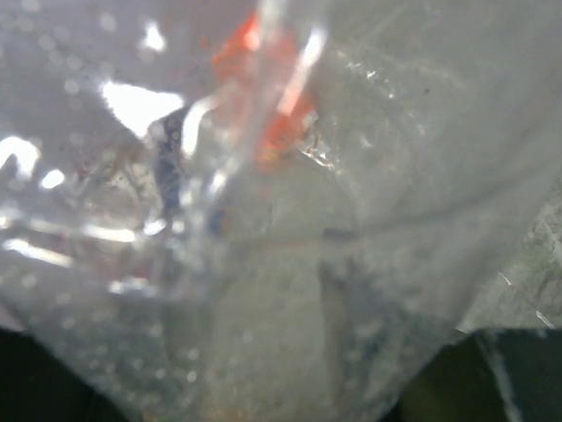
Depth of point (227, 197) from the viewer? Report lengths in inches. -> 15.2 inches from the camera.
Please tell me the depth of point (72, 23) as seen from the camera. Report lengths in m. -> About 0.496 metres.
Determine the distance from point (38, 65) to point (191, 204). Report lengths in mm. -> Roughly 300 millimetres in a straight line.
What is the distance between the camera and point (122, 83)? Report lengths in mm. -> About 462 millimetres.
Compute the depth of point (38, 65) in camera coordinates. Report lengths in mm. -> Around 480 millimetres.
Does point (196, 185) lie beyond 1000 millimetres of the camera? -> nope
